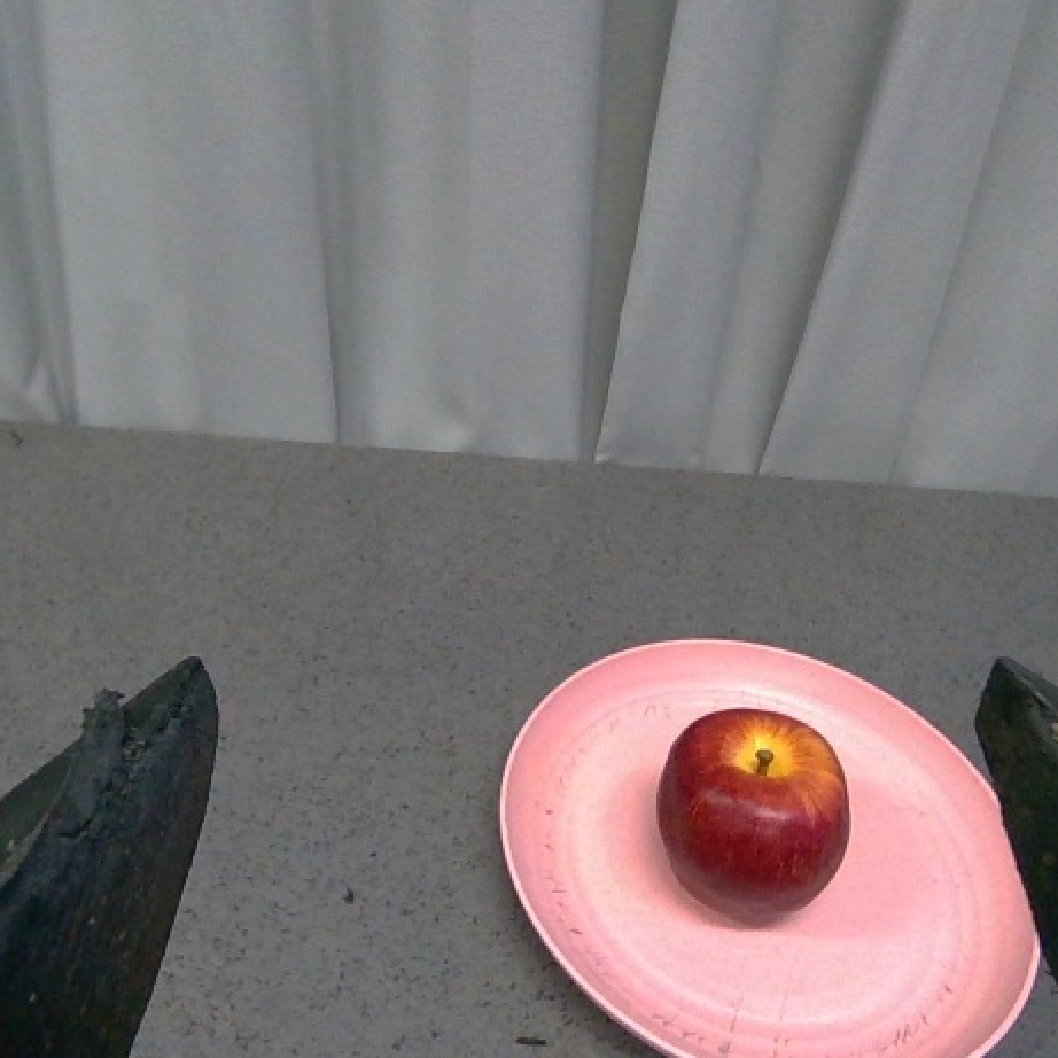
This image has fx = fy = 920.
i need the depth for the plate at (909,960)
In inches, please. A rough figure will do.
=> 15 in from the camera.
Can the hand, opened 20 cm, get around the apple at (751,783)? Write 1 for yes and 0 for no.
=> 1
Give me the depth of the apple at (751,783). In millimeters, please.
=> The apple at (751,783) sits about 356 mm away.
